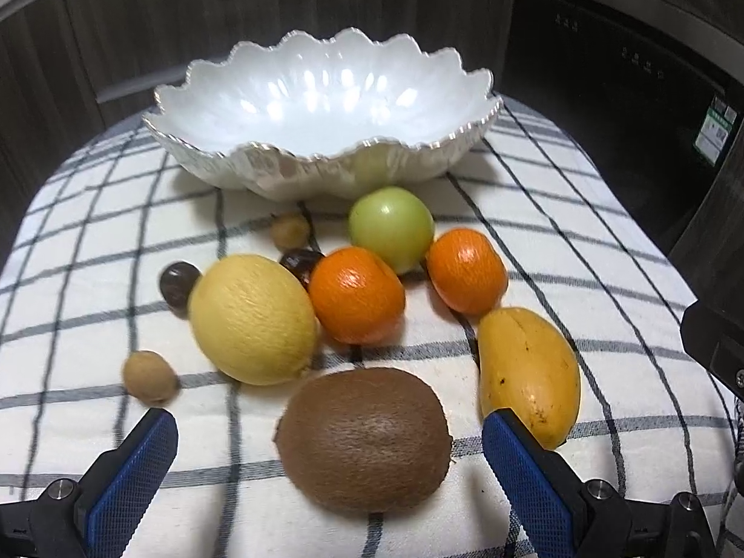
With pixel x increasing to the right, is the image centre's x minus the lemon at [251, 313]'s x-coordinate positive or negative?
Answer:
Positive.
If a plate must go to the left of both the green fruit at [389, 220] and the lemon in the image, which one must it go beside, the lemon or the green fruit at [389, 220]?
Answer:
The lemon.
If a loop walks image rows from top to bottom, which of the kiwi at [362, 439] or the green fruit at [389, 220] does it hit last?
Answer:
The kiwi.
Pulled directly away from the camera, would the kiwi lead the way ahead of the green fruit at [389, 220]?
Answer:
No.
If you crop this photo a little at a time from the top edge, which of the lemon or the green fruit at [389, 220] gets cut off first?
Answer:
The green fruit.
